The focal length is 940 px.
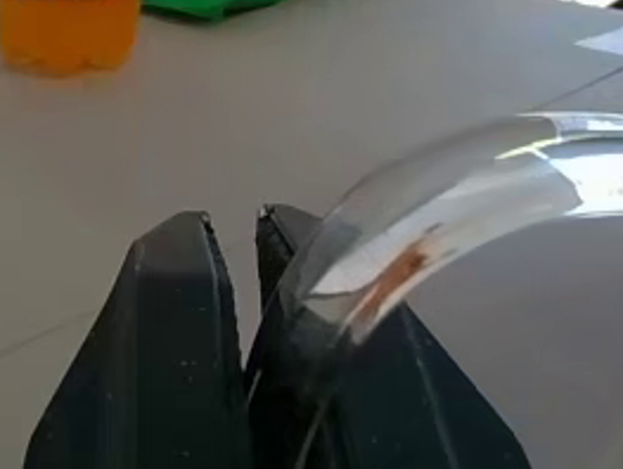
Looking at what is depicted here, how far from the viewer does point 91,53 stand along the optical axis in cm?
38.6

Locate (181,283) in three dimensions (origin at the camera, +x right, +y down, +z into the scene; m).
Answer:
(-0.011, 0.004, 0.076)

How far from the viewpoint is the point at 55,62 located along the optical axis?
1.260ft

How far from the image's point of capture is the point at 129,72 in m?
0.394

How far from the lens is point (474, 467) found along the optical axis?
6.8cm

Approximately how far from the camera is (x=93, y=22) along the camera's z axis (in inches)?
14.83

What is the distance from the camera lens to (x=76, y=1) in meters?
0.369

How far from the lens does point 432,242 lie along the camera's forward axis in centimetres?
7.5

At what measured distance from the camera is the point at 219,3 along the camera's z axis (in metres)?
0.486

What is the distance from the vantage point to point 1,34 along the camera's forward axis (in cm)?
39.1
